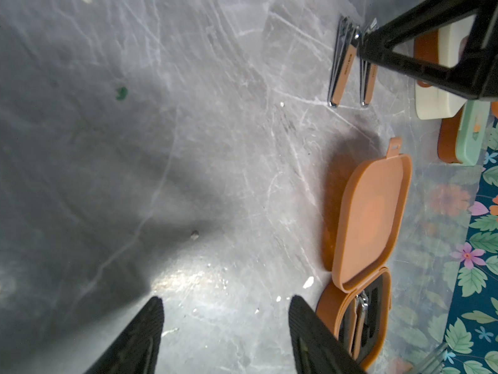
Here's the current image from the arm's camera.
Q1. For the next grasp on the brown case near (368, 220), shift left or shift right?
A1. right

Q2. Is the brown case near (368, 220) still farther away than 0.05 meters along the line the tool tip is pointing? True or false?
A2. true

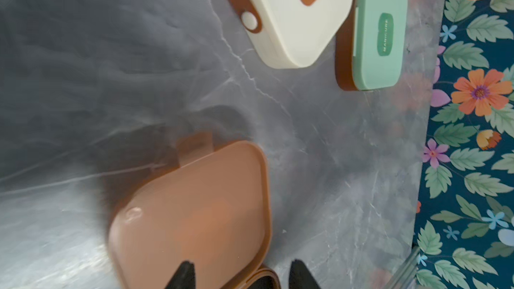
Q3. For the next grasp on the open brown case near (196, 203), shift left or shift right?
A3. left

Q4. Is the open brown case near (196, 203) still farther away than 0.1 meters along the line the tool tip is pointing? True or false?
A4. false

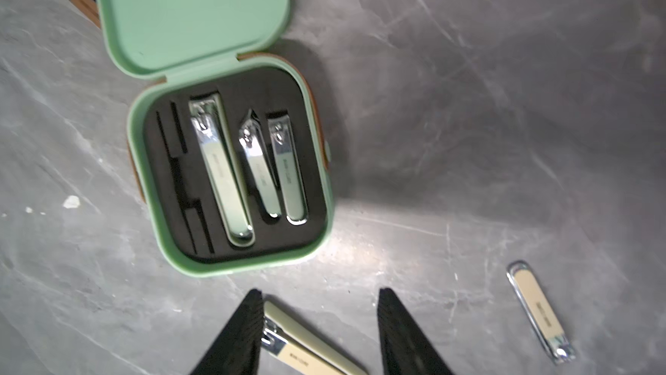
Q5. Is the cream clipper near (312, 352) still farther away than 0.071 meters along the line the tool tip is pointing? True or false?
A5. false

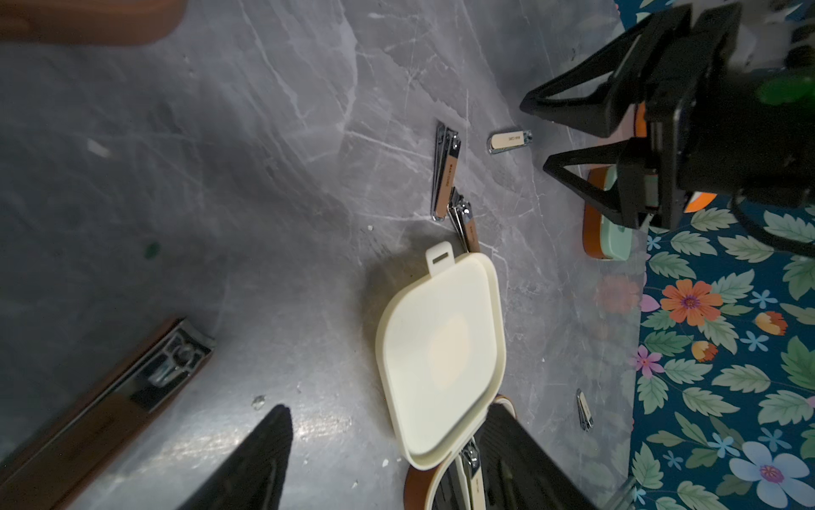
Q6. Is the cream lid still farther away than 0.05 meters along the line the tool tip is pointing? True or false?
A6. true

